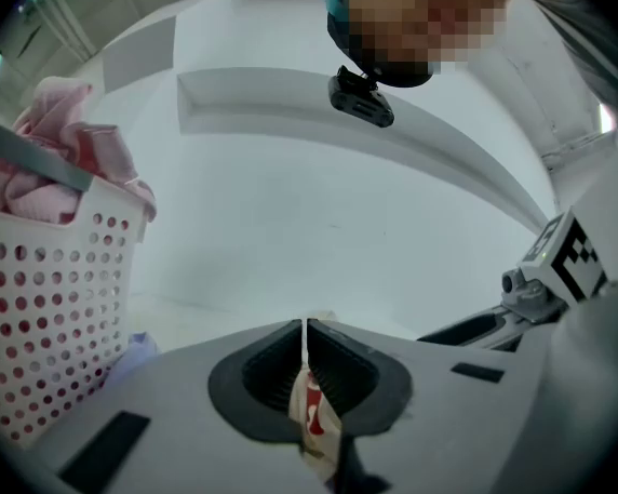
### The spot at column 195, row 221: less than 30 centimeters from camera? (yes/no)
no

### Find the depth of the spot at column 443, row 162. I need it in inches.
23.0 inches

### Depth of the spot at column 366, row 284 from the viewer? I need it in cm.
46.8 centimeters

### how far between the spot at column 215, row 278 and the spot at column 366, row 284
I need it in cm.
43.2 centimeters

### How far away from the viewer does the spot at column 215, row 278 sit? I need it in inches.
15.9 inches

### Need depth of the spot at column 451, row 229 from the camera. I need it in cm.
56.2 centimeters

